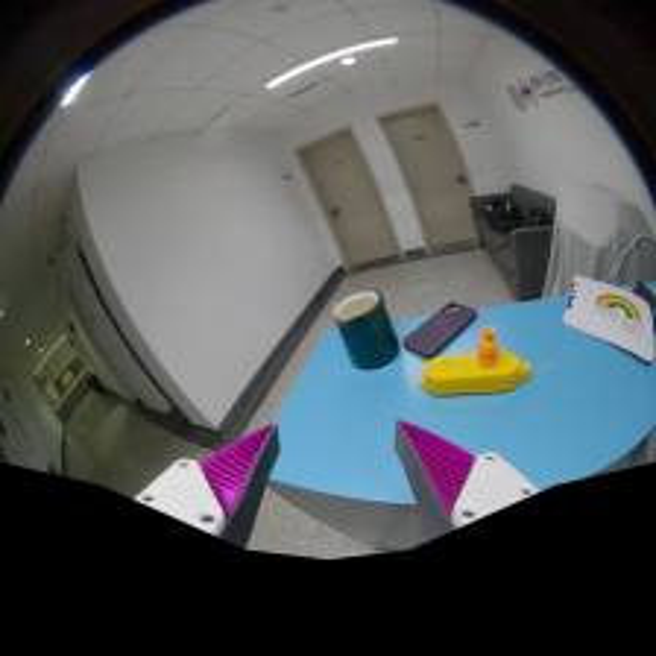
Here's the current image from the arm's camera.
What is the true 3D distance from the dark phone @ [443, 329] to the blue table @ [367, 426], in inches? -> approx 9.3 in
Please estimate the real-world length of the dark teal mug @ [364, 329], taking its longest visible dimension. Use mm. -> It comes to about 143 mm.
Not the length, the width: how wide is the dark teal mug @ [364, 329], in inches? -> Looks like 3.5 in.
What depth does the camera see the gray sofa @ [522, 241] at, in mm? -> I'd say 1206 mm.
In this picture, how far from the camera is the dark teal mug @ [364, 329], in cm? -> That's 42.8 cm.
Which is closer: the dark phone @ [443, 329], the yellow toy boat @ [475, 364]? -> It's the yellow toy boat.
